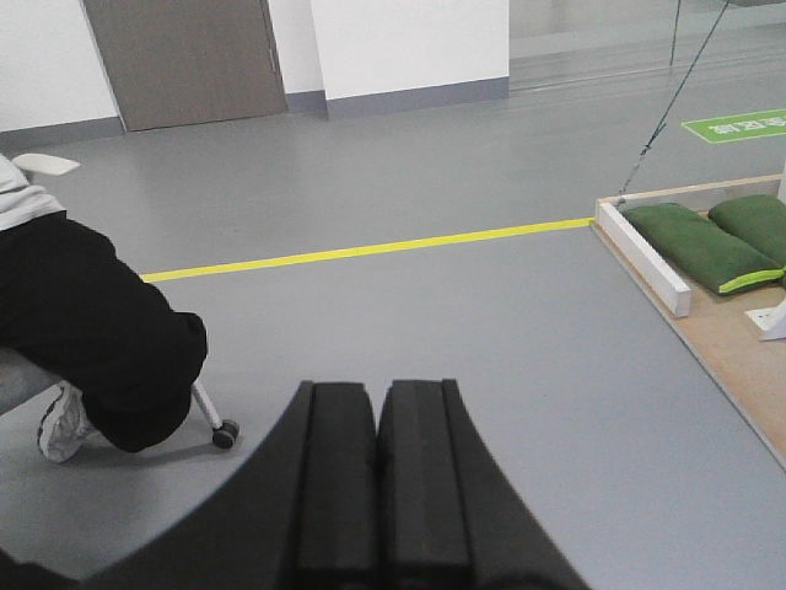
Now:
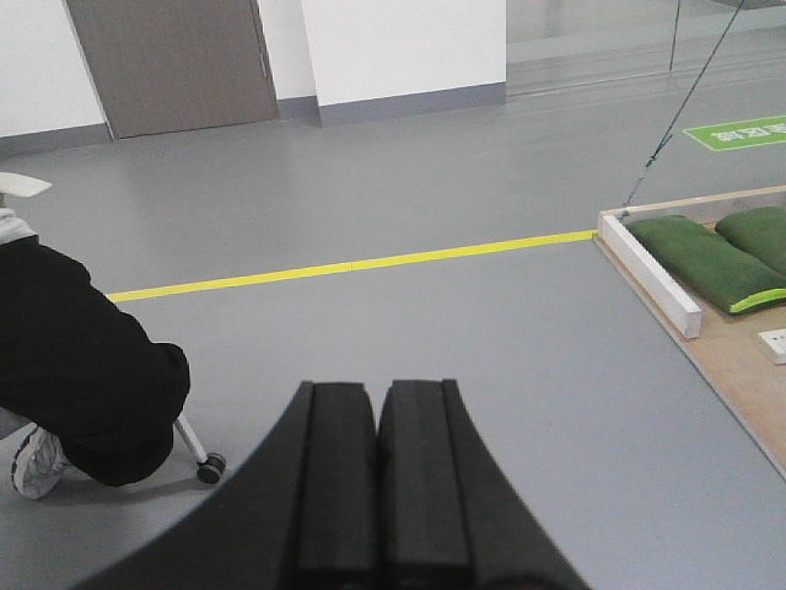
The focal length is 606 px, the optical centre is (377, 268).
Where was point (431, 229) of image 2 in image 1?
[434, 217]
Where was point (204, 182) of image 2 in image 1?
[214, 173]
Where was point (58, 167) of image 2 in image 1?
[72, 159]
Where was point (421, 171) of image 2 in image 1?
[426, 162]
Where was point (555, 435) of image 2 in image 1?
[549, 405]
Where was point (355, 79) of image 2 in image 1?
[361, 73]
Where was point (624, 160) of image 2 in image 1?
[623, 152]
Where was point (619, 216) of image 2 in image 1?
[615, 204]
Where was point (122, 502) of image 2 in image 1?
[141, 466]
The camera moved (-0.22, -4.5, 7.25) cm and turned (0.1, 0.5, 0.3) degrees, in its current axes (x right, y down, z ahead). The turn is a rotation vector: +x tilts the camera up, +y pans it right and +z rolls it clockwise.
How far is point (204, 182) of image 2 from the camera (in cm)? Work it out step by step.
Same point in image 1: (214, 173)
Lens distortion: small
With the camera's turn undone = (214, 173) rotated by (-0.1, -0.5, -0.3) degrees = (208, 175)
Parallax in y = 175 − 182 = -7 px, too small to triangulate
Depth by eye ≈ 267.6 cm
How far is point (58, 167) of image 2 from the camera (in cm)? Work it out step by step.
Same point in image 1: (72, 159)
Lens distortion: small
With the camera's turn undone = (72, 159) rotated by (-0.1, -0.5, -0.3) degrees = (65, 161)
Parallax in x = 65 − 58 = 7 px, too small to triangulate
Depth by eye ≈ 309.2 cm
